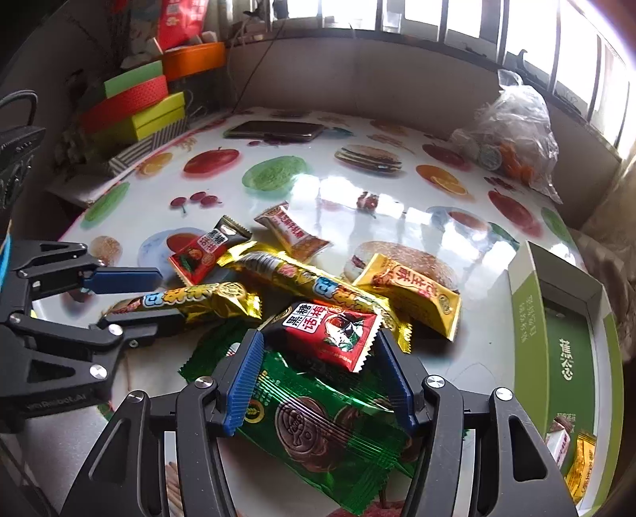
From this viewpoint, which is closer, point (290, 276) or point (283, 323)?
point (283, 323)

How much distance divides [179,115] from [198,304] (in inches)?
20.21

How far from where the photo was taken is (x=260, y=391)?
0.104 metres

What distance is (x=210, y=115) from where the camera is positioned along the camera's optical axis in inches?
19.36

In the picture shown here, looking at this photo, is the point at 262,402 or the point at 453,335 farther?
the point at 453,335

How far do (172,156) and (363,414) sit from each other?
0.439 metres

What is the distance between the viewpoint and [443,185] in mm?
272

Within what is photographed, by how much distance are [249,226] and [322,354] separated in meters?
0.143

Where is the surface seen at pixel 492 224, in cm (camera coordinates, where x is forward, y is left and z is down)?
(22.7, -20.4, -5.4)

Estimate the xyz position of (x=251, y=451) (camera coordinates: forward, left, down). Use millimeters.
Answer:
(102, 35, 97)

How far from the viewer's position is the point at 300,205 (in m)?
0.231

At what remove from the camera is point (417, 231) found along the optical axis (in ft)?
0.692

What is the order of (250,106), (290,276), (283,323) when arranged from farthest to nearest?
(250,106)
(290,276)
(283,323)

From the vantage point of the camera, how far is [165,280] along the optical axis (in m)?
0.171

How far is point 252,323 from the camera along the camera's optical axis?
0.140 m

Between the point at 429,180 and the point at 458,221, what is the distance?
83mm

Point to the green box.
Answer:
[529, 314]

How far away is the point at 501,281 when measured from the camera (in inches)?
6.87
